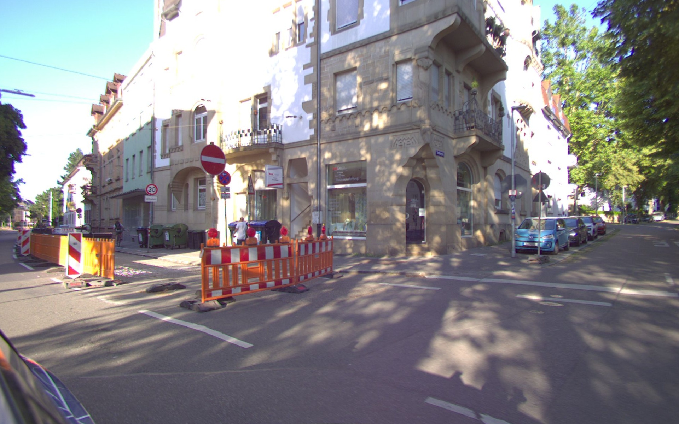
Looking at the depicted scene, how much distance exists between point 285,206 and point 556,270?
11.1 meters

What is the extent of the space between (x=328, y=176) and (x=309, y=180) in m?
0.84

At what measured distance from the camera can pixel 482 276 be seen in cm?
972

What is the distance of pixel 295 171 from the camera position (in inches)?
678

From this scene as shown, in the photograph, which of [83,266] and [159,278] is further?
[159,278]

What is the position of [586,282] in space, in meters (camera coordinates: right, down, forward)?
(5.69, 1.58, 7.97)

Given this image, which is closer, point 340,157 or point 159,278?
point 159,278

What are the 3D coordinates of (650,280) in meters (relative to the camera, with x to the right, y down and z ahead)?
(7.34, 1.56, 8.19)

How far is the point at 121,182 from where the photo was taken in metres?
31.4

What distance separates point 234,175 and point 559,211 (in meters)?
31.1

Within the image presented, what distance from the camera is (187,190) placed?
21528 millimetres

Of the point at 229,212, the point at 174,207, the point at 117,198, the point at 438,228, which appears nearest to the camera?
the point at 438,228

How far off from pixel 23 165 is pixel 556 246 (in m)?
49.2

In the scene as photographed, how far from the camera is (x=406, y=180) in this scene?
530 inches

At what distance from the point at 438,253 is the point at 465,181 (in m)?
5.22

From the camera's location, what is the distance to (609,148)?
37.0m

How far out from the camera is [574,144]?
4232 centimetres

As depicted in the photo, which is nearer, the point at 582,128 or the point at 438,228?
the point at 438,228

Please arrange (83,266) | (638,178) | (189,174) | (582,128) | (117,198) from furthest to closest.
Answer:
(638,178)
(582,128)
(117,198)
(189,174)
(83,266)

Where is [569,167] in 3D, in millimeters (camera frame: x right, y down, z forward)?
(23751, -4285, 35635)

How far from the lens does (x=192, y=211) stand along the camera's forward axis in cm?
2095

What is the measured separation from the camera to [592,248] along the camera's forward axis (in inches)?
702

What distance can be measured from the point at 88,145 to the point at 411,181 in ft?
148
